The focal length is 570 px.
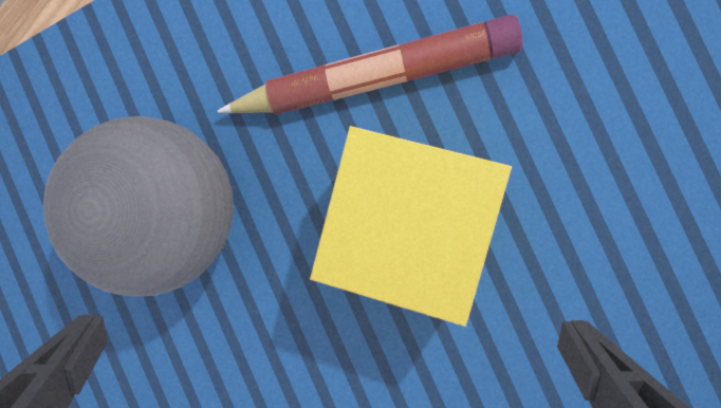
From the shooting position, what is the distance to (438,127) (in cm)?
19.2

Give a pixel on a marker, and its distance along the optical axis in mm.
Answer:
[384,68], 182 mm

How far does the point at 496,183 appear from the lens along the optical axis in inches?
5.81

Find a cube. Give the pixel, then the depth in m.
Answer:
(409,224), 0.151 m

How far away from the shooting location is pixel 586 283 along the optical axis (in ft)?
0.614

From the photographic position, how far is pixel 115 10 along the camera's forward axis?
20.6cm

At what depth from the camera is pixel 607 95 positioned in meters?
0.184

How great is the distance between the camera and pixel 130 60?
206 millimetres

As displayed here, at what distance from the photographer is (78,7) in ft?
0.685

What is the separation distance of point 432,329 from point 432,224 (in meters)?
0.058

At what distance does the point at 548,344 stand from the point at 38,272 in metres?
0.190

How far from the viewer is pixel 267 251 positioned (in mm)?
202

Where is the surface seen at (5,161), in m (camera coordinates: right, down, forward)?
(-0.139, -0.017, 0.215)

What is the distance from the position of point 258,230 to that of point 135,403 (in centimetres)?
8.3

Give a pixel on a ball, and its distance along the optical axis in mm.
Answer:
(137, 206), 151 mm

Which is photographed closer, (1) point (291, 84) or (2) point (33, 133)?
(1) point (291, 84)

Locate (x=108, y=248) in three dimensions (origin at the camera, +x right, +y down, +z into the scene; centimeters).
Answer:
(-6.9, 1.2, 15.2)
